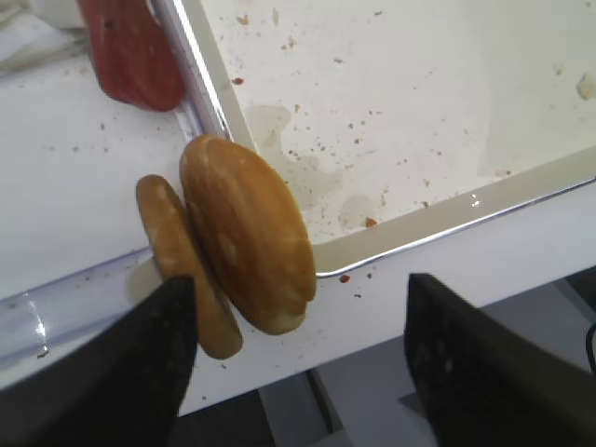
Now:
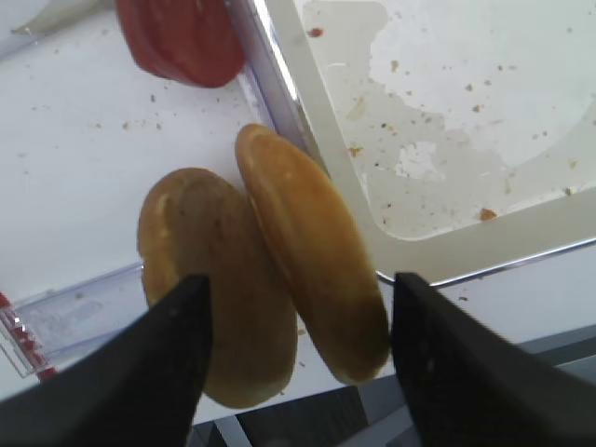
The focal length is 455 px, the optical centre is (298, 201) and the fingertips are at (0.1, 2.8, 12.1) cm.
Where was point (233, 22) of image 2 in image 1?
[177, 65]
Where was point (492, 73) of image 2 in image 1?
[365, 116]
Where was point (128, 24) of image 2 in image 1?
[98, 58]
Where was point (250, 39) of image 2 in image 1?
[188, 83]
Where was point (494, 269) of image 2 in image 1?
[377, 257]
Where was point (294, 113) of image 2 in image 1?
[223, 135]
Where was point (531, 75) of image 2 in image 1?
[392, 119]
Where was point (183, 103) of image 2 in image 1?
[129, 131]
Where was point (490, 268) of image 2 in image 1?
[377, 256]
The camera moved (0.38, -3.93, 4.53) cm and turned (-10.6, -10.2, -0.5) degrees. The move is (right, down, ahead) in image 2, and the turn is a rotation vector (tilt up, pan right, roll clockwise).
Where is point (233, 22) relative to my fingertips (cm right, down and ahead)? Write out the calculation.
Same point in image 1: (177, 65)
Lens distortion: small
With the camera's turn undone = (177, 65) rotated by (10.6, 10.2, 0.5) degrees = (257, -28)
Shift in y = -28 − 22 = -50 px
Pixels from centre = -28 − 201 = -229 px
Depth = (focal length × move down − pixels from centre × move ahead) ÷ shift = (455 × (-3.93) − (-229) × 4.53) ÷ (-50) = (-1788.15 − (-1037.37)) ÷ (-50) = -750.78 ÷ (-50) = 15.0 cm
Right of the camera = (x − centre x) × depth ÷ focal length = (233 − 298) × 15.0 ÷ 455 = -2.1 cm
Down from the camera = (y − centre y) × depth ÷ focal length = (22 − 201) × 15.0 ÷ 455 = -5.9 cm
From the fingertips = (right, down, depth) − fingertips = (-2.1, -5.9, 15.0) − (0.1, 2.8, 12.1) = (-2.2, -8.7, 2.9) cm
Is that point where the fingertips would close? no
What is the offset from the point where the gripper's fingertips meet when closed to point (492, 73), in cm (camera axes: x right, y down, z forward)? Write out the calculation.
Same point in image 1: (365, 116)
Lens distortion: small
With the camera's turn undone = (365, 116) rotated by (10.6, 10.2, 0.5) degrees = (459, 19)
Shift in y = 19 − 73 = -54 px
Pixels from centre = 19 − 201 = -182 px
Depth = (focal length × move down − pixels from centre × move ahead) ÷ shift = (455 × (-3.93) − (-182) × 4.53) ÷ (-54) = (-1788.15 − (-824.46)) ÷ (-54) = -963.69 ÷ (-54) = 17.8 cm
Right of the camera = (x − centre x) × depth ÷ focal length = (492 − 298) × 17.8 ÷ 455 = 7.6 cm
Down from the camera = (y − centre y) × depth ÷ focal length = (73 − 201) × 17.8 ÷ 455 = -5.0 cm
From the fingertips = (right, down, depth) − fingertips = (7.6, -5.0, 17.8) − (0.1, 2.8, 12.1) = (7.5, -7.8, 5.7) cm
Is that point where the fingertips would close? no
